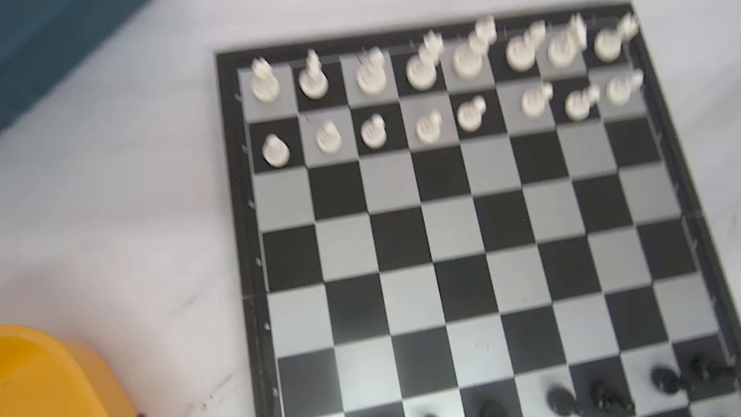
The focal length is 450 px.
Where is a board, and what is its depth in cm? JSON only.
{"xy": [499, 265], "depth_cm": 29.3}
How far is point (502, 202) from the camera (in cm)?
30.3
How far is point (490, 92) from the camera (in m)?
0.320
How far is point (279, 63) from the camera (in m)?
0.315
